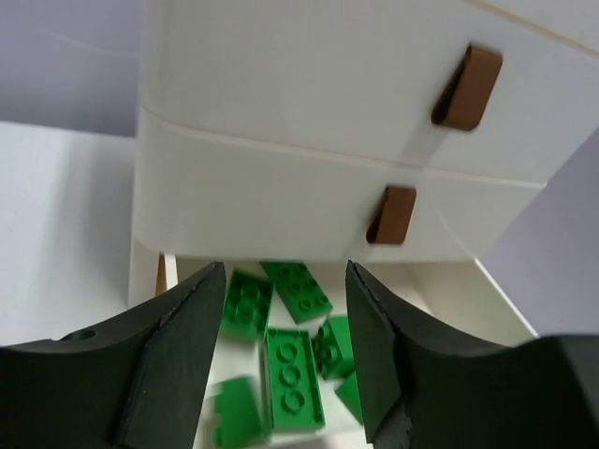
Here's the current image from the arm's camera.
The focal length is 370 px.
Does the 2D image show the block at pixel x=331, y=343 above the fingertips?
Nope
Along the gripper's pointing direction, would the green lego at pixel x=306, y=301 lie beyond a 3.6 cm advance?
Yep
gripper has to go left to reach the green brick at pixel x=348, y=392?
Nope
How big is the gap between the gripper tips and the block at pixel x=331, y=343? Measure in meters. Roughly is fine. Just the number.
0.11
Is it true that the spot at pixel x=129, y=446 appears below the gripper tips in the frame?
Yep
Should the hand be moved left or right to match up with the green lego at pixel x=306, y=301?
right
